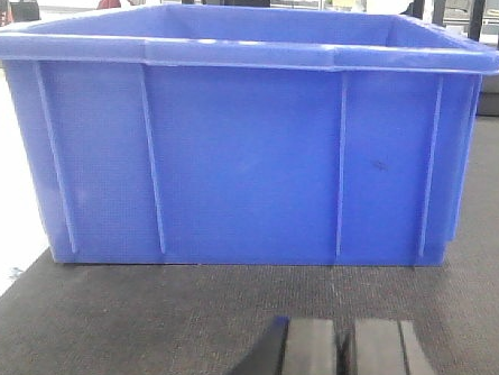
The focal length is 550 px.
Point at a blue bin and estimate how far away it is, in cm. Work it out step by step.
Pixel: (248, 140)
Endpoints: (22, 133), (471, 136)
Size in the image = √((471 - 22)² + (136 - 133)²) = 449 px
True size ≈ 31.3 cm
Depth = focal length × true size / size in the image = 550 × 31.3 / 449 = 38.3 cm
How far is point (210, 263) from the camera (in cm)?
43.9
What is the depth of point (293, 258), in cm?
44.1
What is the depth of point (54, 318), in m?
0.373
